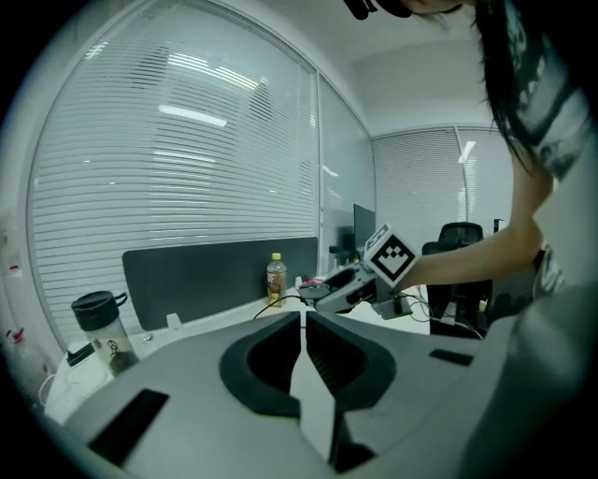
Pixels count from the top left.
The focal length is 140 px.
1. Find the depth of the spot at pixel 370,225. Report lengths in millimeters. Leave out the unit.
1213
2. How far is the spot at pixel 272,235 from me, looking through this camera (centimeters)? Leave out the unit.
62.3
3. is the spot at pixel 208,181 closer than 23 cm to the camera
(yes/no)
No
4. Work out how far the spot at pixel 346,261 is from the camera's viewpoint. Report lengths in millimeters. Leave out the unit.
1108
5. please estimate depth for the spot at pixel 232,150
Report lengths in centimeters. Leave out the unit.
45.5
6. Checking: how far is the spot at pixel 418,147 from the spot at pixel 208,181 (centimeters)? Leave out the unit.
225.5
